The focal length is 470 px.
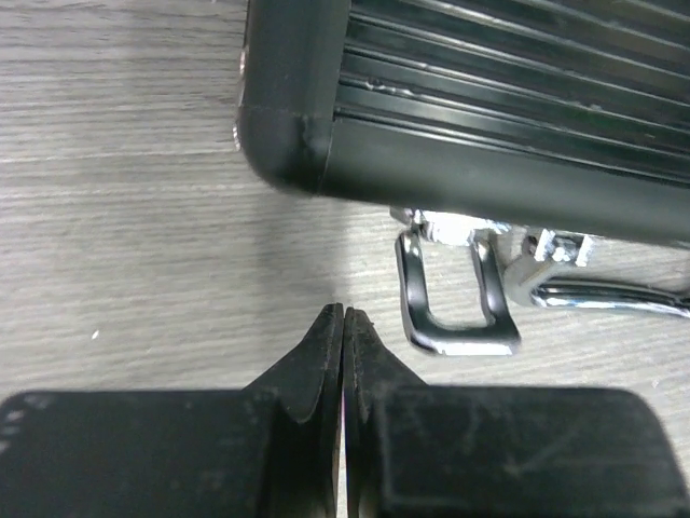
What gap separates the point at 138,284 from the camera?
142 mm

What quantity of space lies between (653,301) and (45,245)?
21.8cm

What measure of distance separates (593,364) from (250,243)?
15.2cm

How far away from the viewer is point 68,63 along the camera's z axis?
0.400 ft

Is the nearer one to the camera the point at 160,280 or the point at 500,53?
the point at 500,53

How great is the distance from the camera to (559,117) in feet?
0.300

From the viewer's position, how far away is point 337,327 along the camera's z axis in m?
0.123

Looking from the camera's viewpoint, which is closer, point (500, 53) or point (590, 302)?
point (500, 53)

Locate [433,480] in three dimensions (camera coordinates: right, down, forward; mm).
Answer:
(6, 14, 30)

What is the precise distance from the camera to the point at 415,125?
0.272 ft

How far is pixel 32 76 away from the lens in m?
0.121

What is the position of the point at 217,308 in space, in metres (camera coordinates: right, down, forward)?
(-0.041, 0.016, 0.150)

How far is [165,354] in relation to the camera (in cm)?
15.1

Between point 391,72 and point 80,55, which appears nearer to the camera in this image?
point 391,72

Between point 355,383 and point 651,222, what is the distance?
0.249ft

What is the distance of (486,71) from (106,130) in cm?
10.2

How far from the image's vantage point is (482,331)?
4.03 inches
